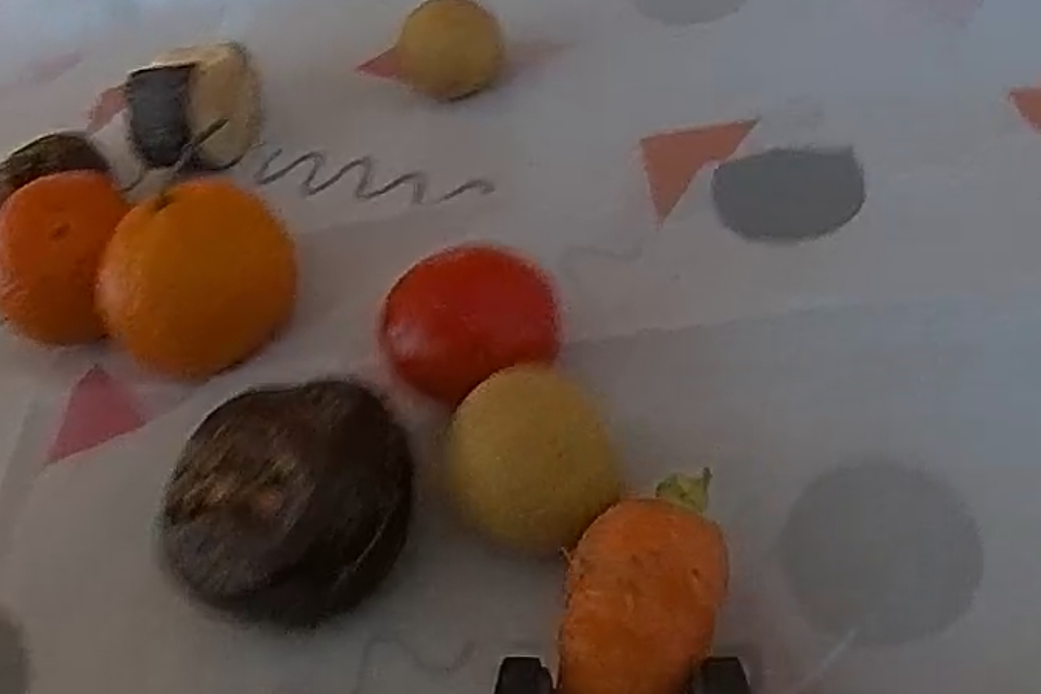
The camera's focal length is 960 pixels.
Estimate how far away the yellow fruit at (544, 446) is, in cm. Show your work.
Actual size ≈ 2.6 cm
Edge pixels: (467, 524), (593, 398)
Size in the image = √((593 − 467)² + (524 − 398)²) = 178 px
Depth = focal length × actual size ÷ size in the image = 960 × 2.6 ÷ 178 = 14.0 cm
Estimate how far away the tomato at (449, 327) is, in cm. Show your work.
Actual size ≈ 2.9 cm
Edge pixels: (385, 357), (550, 282)
Size in the image = √((550 − 385)² + (357 − 282)²) = 181 px
Depth = focal length × actual size ÷ size in the image = 960 × 2.9 ÷ 181 = 15.4 cm
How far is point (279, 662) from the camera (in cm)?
14.0
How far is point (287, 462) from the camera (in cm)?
13.4
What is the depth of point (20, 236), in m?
0.171
